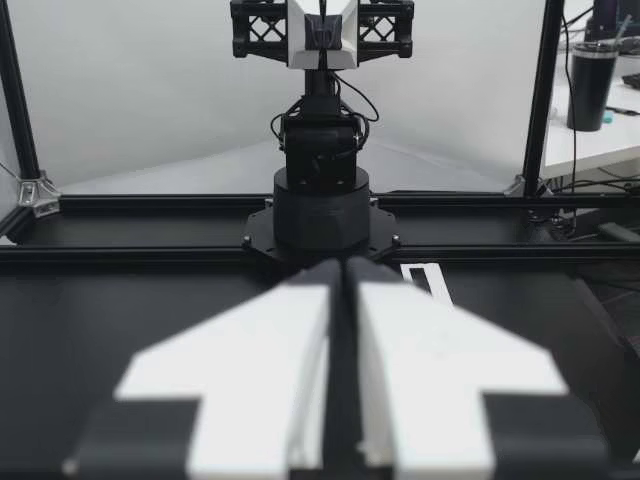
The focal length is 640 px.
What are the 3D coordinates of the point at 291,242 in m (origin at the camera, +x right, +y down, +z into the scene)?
(-0.048, 0.006, 0.639)

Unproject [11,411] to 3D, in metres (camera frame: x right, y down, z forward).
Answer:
(-0.259, 0.138, 0.502)

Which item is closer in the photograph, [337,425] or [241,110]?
[337,425]

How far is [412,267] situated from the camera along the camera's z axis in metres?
0.694

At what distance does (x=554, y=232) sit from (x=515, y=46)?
25.2 cm

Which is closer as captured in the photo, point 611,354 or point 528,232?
point 611,354

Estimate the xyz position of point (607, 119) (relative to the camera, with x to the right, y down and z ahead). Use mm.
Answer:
(524, -230, 1249)

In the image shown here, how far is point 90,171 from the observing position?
3.147 ft

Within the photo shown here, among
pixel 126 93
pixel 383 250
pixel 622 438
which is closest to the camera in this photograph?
pixel 622 438

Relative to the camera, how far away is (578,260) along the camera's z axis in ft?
2.328

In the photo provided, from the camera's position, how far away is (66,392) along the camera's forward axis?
20.53 inches

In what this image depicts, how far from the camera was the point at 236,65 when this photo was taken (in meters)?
0.979

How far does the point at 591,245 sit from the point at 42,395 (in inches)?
22.62

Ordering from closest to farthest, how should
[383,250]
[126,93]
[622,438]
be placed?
[622,438] → [383,250] → [126,93]

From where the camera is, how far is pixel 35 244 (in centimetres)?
76.4

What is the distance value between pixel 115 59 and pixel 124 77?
2.8 cm

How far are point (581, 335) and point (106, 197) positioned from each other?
0.611 metres

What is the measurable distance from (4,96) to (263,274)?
1.326ft

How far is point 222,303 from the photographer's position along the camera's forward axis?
2.081 ft

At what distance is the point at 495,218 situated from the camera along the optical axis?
2.671 feet

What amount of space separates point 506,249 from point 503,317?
0.117m

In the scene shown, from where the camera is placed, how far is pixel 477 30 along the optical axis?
0.866m
